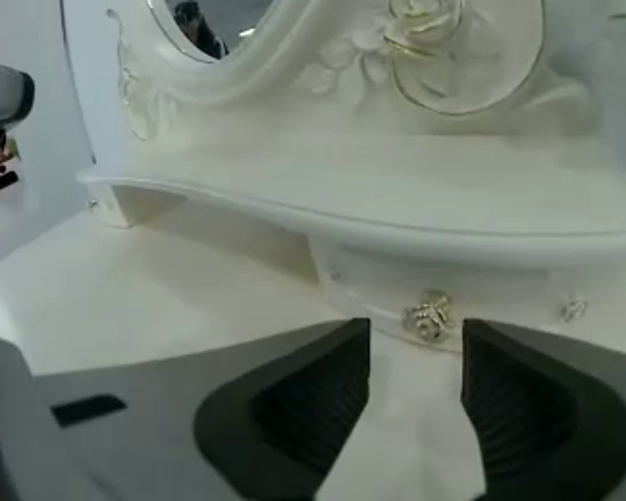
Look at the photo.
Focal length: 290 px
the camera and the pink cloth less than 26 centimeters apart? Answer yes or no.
This image doesn't seem to have a pink cloth in it.

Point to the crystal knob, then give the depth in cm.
[428, 318], 14.8 centimeters

